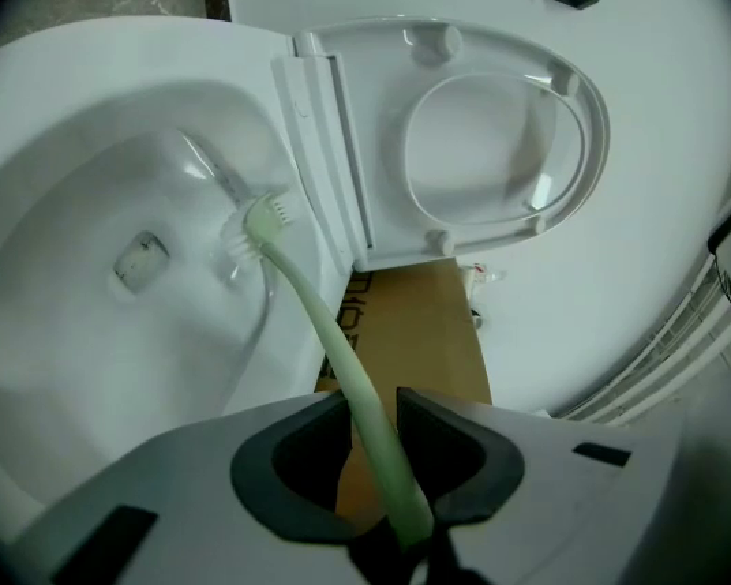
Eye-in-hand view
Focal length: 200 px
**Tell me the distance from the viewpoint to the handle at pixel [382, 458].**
approximately 3 in

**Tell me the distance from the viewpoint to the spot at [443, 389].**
approximately 10 in

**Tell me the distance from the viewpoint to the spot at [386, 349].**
approximately 13 in

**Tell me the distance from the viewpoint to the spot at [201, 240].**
approximately 11 in

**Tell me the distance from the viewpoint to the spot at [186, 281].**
approximately 10 in

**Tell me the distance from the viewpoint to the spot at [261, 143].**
approximately 7 in

